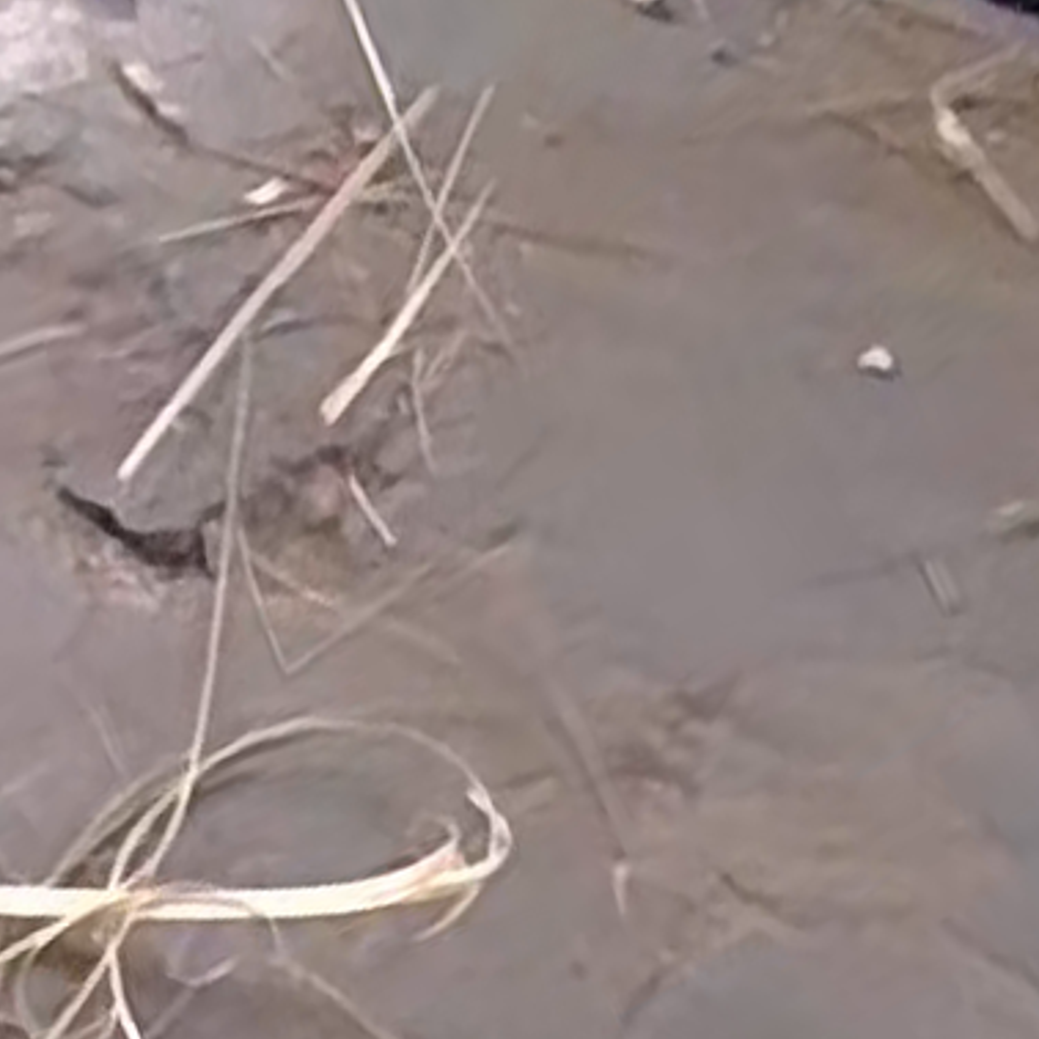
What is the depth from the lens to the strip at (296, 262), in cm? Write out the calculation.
Opposite edges: (433, 85), (115, 480)
Real size parallel to the image plane ≈ 27.7 cm
Apparent size = sqrt((433 - 115)^2 + (480 - 85)^2) = 507 px
Focal length ≈ 1930 px
Depth = focal length * real size / apparent size = 1930 * 27.7 / 507 = 105.4 cm
